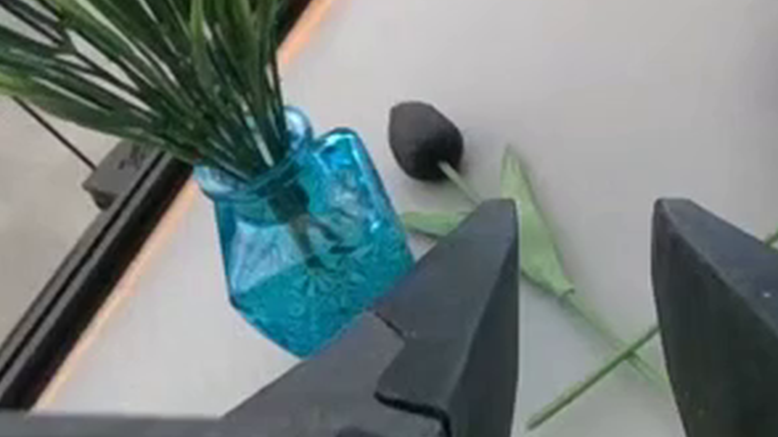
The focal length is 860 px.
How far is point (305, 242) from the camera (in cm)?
31.9
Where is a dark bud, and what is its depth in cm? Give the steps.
Location: (424, 136)
Edge pixels: (426, 104), (426, 181)
Size in the image = 181 − 104 = 77 px
True size ≈ 4.0 cm
Distance from the camera = focal length × true size / size in the image = 860 × 4.0 / 77 = 44.7 cm
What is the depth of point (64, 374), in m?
0.431
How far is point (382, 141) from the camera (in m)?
0.482
